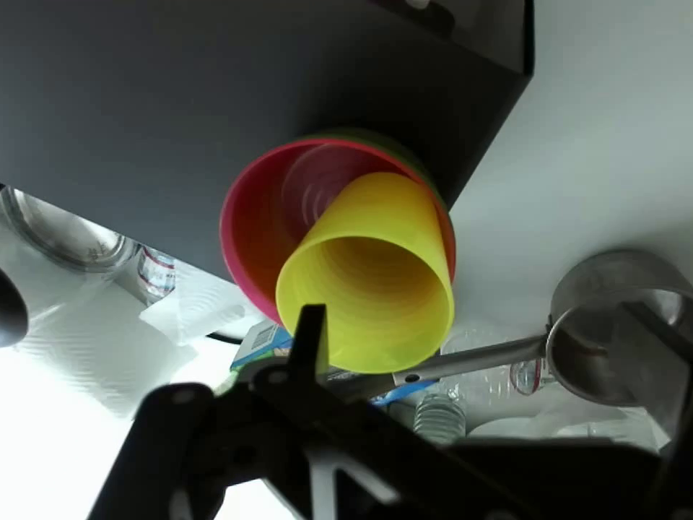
How far back from the lens is the grey saucepan seen at 580,349? [cm] Leave out the unit.
56.8
How far is the spot at 377,21 from the grey saucepan seen at 580,349? [cm] Leave out the unit.
45.2
depth from camera for the spot at 377,21
[cm] Leave out the unit.
24.8
